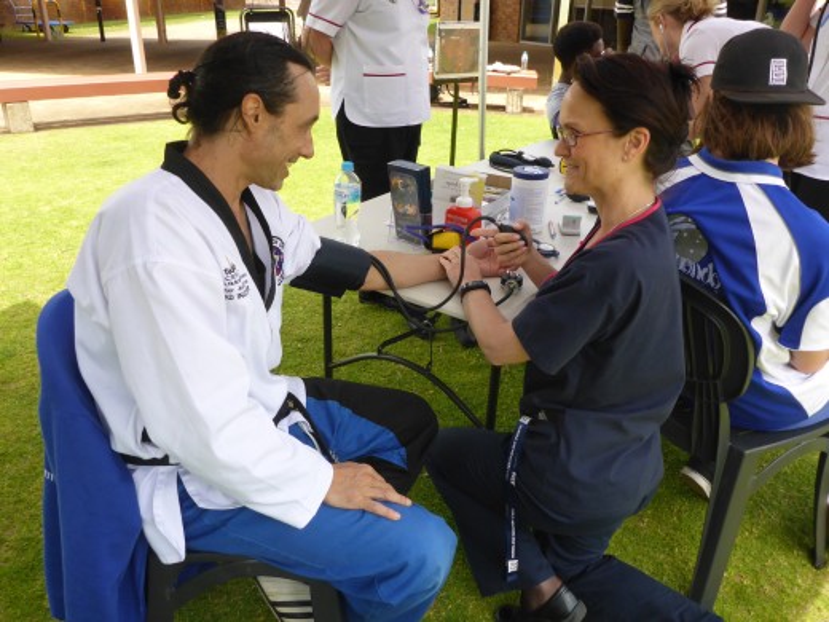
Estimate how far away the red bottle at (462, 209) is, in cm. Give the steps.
Edge pixels: (470, 177), (470, 235)
Actual span ≈ 17.1 cm
Apparent span = 235 - 177 = 58 px
Focal length ≈ 670 px
Distance from the camera = focal length · actual span / apparent span = 670 · 17.1 / 58 = 197.5 cm
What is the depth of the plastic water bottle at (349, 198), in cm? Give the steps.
Edge pixels: (348, 161), (345, 243)
Actual span ≈ 27.2 cm
Apparent span = √((348 - 345)² + (243 - 161)²) = 82 px
Distance from the camera = focal length · actual span / apparent span = 670 · 27.2 / 82 = 222.2 cm
